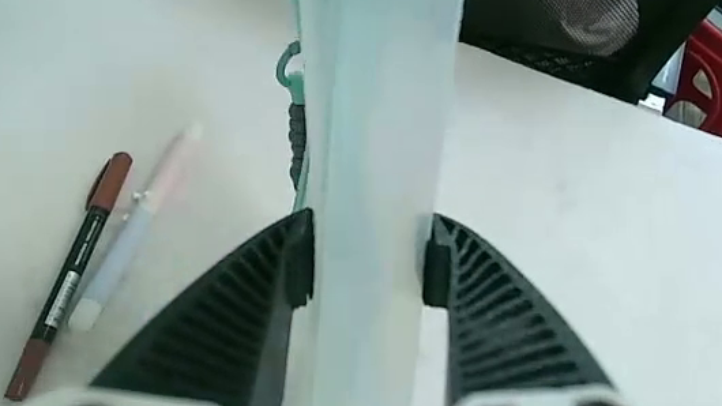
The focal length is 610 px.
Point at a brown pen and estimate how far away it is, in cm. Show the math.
Position in the image: (105, 190)
Endpoints: (12, 400), (121, 153)
Size in the image = √((121 − 12)² + (400 − 153)²) = 270 px
Real size ≈ 14.1 cm
Depth = focal length × real size ÷ size in the image = 610 × 14.1 ÷ 270 = 31.9 cm
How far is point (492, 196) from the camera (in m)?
0.406
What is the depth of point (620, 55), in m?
0.681
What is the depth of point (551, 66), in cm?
70.5
